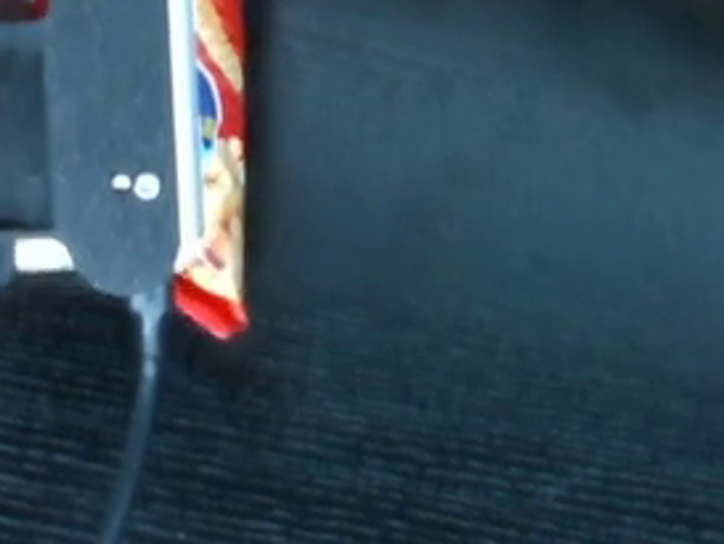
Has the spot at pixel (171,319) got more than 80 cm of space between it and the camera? no
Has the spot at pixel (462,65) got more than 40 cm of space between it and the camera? yes
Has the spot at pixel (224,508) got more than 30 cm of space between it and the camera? yes
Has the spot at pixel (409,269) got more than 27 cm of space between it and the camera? yes
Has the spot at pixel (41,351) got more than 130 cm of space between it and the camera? no
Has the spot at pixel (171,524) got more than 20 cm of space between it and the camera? yes
